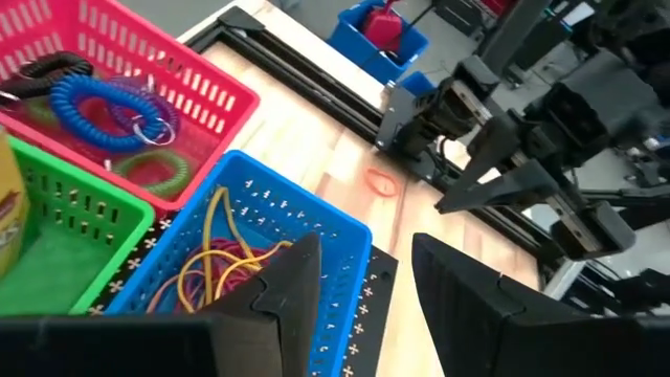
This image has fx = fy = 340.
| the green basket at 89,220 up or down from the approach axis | down |
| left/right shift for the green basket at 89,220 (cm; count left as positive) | +15 |
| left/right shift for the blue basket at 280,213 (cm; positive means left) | +5 |
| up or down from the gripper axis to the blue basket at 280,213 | down |
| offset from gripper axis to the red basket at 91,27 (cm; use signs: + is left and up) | (+18, +8) |
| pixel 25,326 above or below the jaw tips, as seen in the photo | below |
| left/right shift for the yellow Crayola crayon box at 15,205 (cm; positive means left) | +16 |
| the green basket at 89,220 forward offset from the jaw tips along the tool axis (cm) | 7 |
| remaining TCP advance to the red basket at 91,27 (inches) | 6 |
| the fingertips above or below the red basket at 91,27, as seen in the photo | below |
